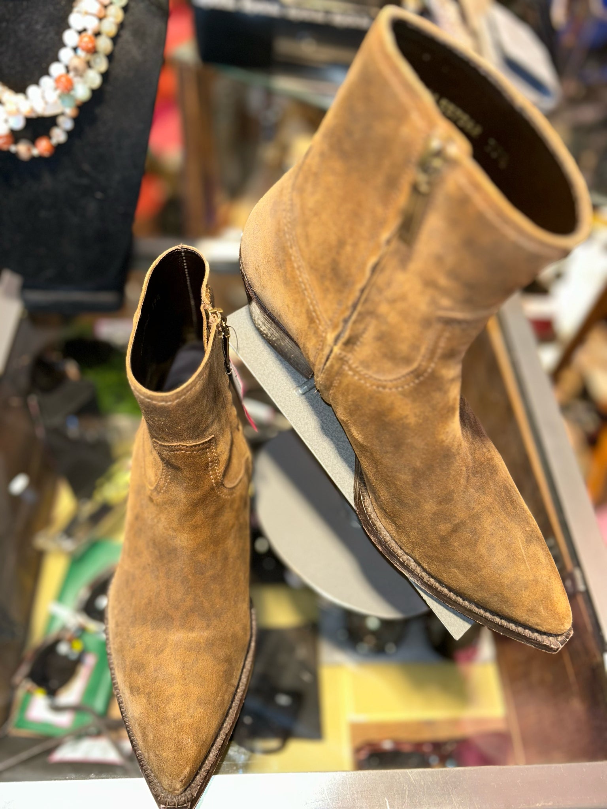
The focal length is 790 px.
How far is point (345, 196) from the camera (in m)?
0.323
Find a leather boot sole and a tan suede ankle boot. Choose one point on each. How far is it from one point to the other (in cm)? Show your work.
Leather boot sole: at (373, 520), depth: about 38.4 cm
Tan suede ankle boot: at (416, 301), depth: about 31.7 cm
Gap across the image: about 9.8 cm
Depth gap = 38.4 - 31.7 = 6.7 cm
Distance = sqrt(gap across the image^2 + depth gap^2) = sqrt(9.8^2 + 6.7^2) = 11.9 cm
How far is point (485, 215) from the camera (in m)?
0.289
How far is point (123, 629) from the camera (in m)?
0.393
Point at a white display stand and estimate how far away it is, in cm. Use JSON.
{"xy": [315, 430], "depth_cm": 40.4}
